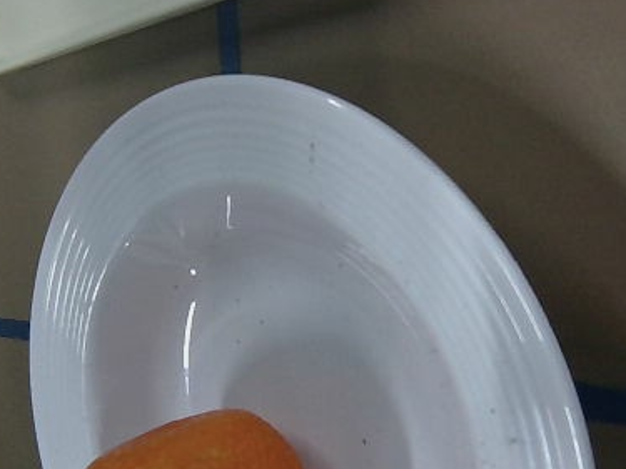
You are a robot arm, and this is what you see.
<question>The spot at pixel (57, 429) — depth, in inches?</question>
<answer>11.8 in from the camera.</answer>
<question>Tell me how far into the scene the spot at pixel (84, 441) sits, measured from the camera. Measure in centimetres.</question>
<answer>The depth is 29.3 cm.</answer>
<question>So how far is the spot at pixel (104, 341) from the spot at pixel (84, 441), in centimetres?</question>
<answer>About 4.2 cm, straight-line.</answer>
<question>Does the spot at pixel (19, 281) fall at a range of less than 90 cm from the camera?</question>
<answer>Yes</answer>
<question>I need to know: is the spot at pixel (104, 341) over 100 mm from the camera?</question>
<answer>Yes</answer>
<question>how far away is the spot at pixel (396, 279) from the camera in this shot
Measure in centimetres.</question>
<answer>The camera is 19.5 cm from the spot at pixel (396, 279).</answer>
